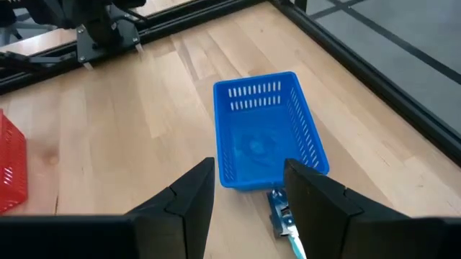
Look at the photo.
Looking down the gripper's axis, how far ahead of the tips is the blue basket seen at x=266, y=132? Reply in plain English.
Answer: For the fingertips to be even with the blue basket seen at x=266, y=132, the arm must advance 22 centimeters.
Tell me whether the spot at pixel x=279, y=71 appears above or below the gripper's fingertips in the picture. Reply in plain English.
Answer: The spot at pixel x=279, y=71 appears above the gripper's fingertips in the picture.
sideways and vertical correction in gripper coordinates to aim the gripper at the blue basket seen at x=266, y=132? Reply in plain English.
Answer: Aligning the claw with the blue basket seen at x=266, y=132 in gripper coordinates takes 4 centimeters right and 7 centimeters down.
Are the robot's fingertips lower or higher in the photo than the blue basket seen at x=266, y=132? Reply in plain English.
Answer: The robot's fingertips are lower in the photo.
